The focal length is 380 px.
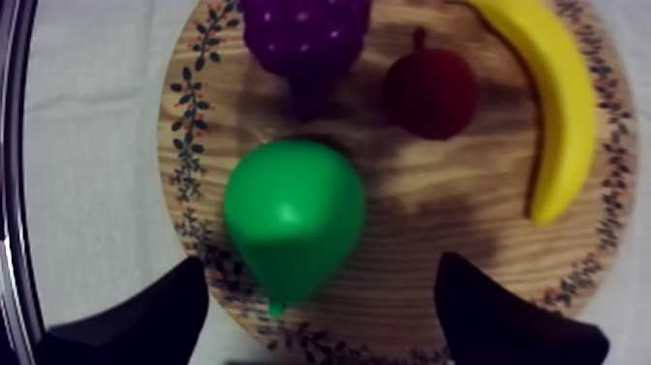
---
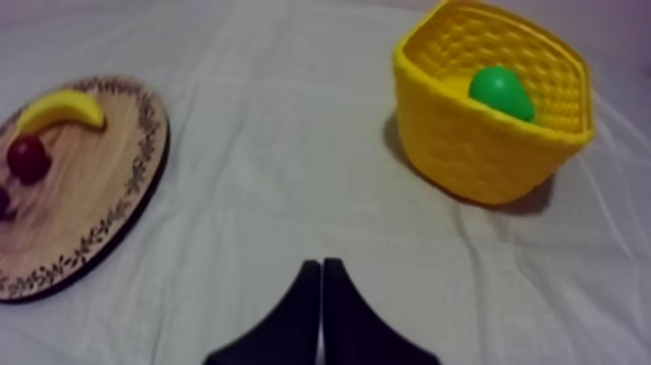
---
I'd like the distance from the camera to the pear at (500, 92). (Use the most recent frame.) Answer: Around 35.8 centimetres.
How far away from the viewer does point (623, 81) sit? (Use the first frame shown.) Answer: Around 19.0 centimetres.
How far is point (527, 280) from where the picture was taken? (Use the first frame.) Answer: Around 19.7 centimetres.
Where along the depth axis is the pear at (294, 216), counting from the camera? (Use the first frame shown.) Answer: Around 14.5 centimetres.
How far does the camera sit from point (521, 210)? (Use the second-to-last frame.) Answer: Around 20.1 centimetres.
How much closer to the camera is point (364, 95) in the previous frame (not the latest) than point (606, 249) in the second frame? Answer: 9.0 centimetres.
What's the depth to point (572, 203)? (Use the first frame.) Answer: Around 19.7 centimetres.
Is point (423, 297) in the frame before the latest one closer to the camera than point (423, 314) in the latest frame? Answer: Yes.
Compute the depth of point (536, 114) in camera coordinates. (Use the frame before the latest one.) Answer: Around 20.1 centimetres.
